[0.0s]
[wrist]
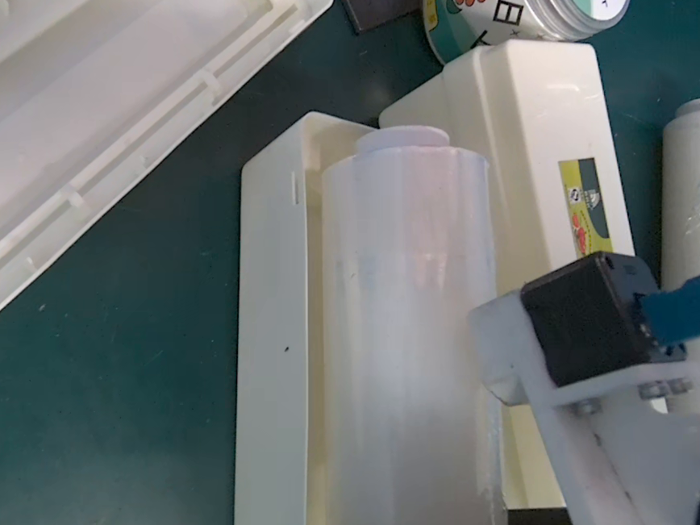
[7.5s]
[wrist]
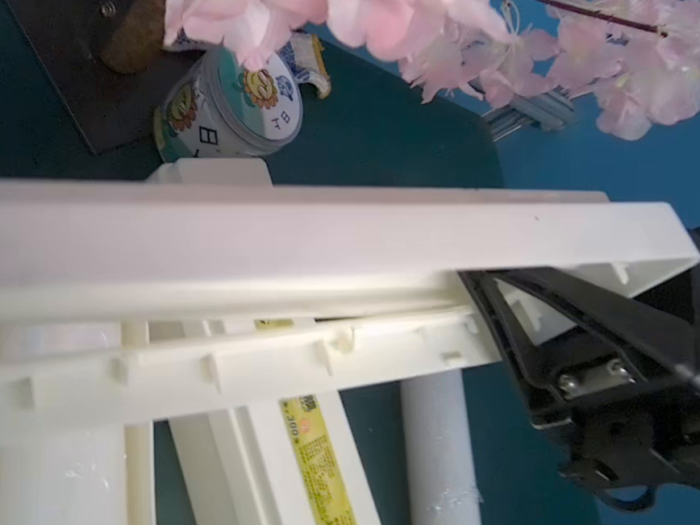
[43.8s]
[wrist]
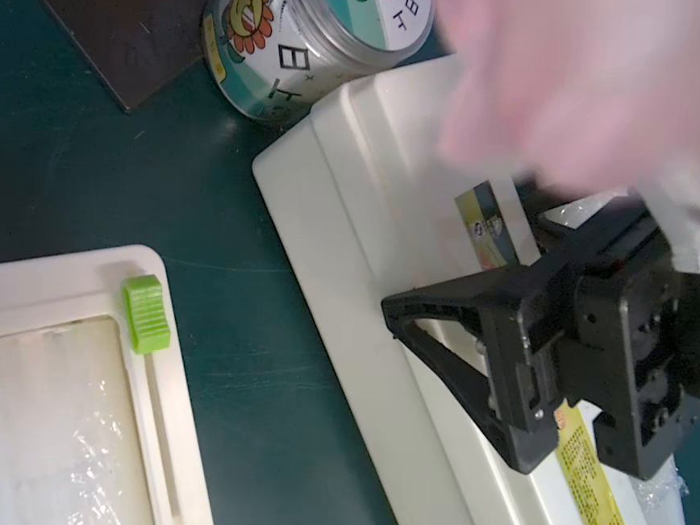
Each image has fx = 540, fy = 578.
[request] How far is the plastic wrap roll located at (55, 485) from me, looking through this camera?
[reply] 0.148 m
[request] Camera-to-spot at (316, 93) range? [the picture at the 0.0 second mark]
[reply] 0.307 m
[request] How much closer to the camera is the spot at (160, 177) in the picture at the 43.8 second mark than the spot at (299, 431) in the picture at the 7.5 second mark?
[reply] 0.052 m
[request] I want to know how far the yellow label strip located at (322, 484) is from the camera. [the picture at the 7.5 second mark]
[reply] 0.303 m
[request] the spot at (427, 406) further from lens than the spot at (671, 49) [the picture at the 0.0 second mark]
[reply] no
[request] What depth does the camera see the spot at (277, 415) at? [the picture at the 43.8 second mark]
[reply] 0.270 m
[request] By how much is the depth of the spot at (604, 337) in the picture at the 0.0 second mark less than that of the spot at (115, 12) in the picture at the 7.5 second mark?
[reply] 0.178 m
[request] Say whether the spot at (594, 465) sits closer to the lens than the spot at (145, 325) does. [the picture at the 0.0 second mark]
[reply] yes
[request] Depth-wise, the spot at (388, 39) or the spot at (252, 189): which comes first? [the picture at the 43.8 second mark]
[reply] the spot at (388, 39)
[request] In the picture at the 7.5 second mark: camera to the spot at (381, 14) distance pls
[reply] 0.147 m
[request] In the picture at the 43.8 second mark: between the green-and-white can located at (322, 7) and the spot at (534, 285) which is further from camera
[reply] the green-and-white can located at (322, 7)
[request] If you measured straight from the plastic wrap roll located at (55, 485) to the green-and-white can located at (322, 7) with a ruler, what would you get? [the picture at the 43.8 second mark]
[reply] 0.187 m
